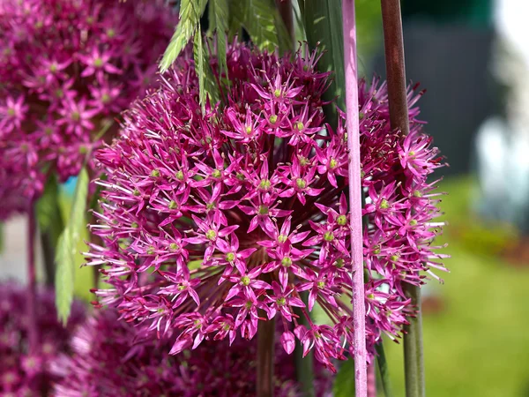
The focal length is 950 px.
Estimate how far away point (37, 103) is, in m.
0.371
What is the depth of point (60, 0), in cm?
35.7
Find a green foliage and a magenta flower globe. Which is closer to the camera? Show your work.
Green foliage: pixel (70, 247), depth ≈ 33.9 cm
Magenta flower globe: pixel (261, 209), depth ≈ 27.8 cm
Compare the depths: 27.8 < 33.9
Closer to the camera: magenta flower globe
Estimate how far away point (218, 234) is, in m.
0.281
